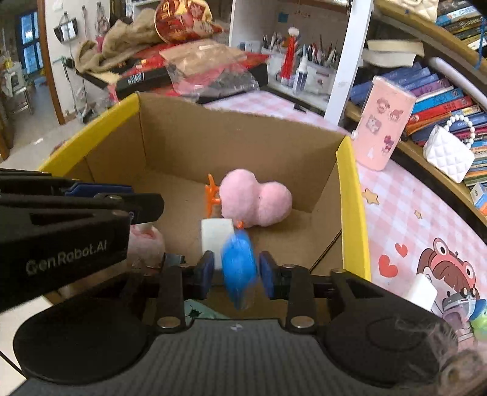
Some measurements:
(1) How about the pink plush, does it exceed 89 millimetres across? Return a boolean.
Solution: false
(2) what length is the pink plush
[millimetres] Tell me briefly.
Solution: 75 millimetres end to end.
